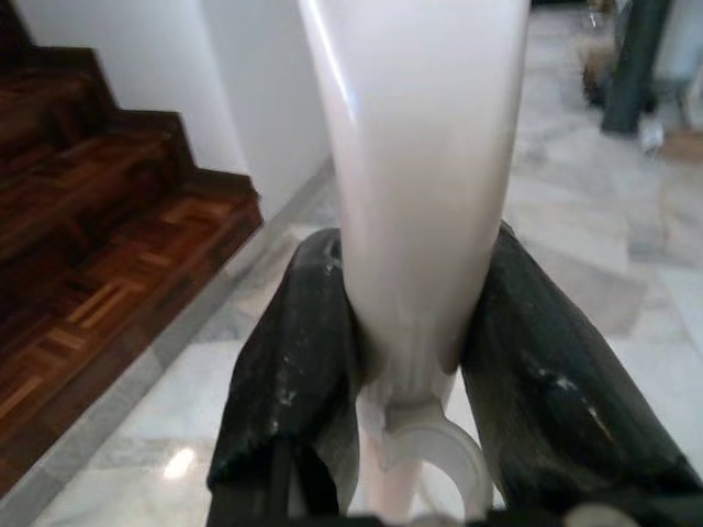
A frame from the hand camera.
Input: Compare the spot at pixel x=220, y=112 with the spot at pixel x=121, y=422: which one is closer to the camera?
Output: the spot at pixel x=121, y=422
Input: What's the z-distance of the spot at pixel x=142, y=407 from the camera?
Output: 95.4 centimetres
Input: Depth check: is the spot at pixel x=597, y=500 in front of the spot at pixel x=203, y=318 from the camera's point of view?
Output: yep
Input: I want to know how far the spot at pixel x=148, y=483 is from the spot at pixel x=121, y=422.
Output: 16.2 centimetres
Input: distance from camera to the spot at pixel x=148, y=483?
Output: 83.1 centimetres
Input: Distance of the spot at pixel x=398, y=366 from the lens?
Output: 7.1 centimetres
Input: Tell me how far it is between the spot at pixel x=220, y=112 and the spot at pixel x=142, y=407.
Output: 70.5 centimetres
